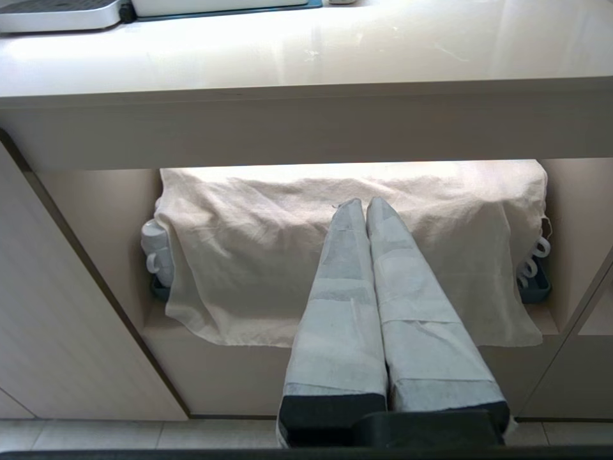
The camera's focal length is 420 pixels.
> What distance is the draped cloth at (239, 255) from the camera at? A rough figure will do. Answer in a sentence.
The picture puts the draped cloth at (239, 255) at a depth of 79 cm.
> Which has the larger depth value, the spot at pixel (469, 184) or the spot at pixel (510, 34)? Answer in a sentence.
Of the spot at pixel (469, 184) and the spot at pixel (510, 34), the one with the larger depth is the spot at pixel (469, 184).
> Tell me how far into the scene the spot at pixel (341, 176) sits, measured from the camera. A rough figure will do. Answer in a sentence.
From the viewpoint of this photo, the spot at pixel (341, 176) is 78 cm away.
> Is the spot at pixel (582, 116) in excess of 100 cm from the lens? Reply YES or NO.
NO
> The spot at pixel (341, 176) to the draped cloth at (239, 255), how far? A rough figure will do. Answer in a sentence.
A string stretched from the spot at pixel (341, 176) to the draped cloth at (239, 255) would measure 24 cm.
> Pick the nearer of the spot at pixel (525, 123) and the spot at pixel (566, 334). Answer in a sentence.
Checking the spot at pixel (525, 123) against the spot at pixel (566, 334), the one with less depth is the spot at pixel (525, 123).
